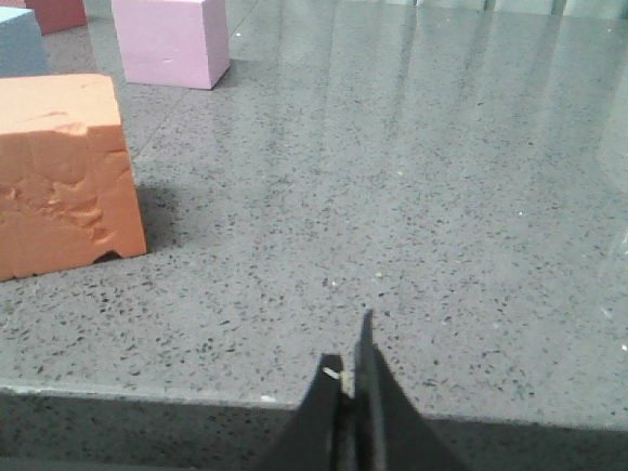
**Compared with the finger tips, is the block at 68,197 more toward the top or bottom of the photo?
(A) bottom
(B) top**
(B)

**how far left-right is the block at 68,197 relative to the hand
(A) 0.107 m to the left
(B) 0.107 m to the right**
(A)

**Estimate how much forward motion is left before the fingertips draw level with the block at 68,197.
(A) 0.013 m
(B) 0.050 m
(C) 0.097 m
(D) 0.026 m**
(C)

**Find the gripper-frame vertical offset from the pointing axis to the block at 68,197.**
0.018 m up.

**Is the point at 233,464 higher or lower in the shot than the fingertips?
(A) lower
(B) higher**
(A)

